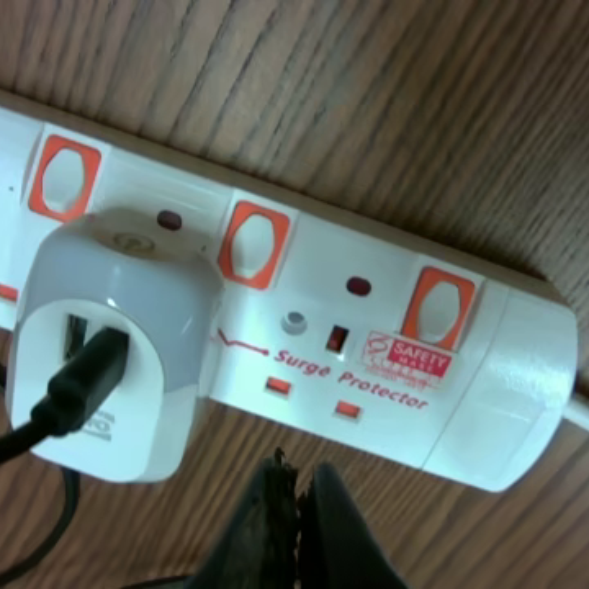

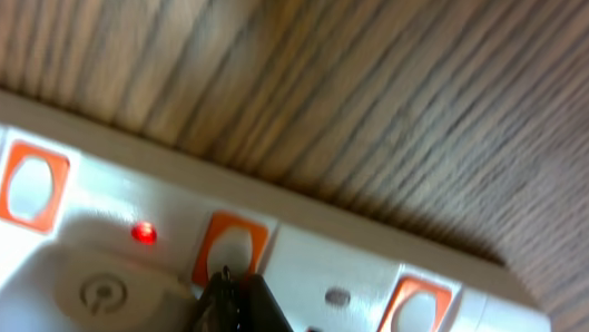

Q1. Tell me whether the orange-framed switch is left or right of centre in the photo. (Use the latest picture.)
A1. left

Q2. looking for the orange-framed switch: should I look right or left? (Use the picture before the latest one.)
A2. right

